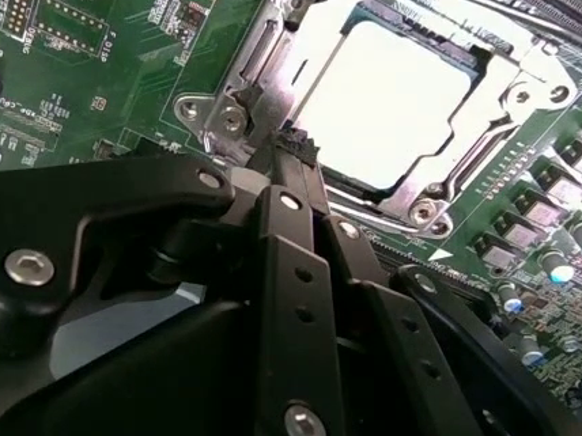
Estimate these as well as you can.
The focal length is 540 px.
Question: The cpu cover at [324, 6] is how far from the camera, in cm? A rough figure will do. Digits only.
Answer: 14

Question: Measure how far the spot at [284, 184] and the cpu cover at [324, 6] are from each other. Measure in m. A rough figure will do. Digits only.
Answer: 0.05

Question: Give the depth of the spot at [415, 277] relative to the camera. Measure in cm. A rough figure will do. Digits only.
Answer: 12

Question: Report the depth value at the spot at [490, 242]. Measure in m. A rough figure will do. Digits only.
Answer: 0.19

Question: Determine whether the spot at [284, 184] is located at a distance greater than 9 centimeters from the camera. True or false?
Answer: true

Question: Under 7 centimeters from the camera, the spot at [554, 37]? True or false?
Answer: false

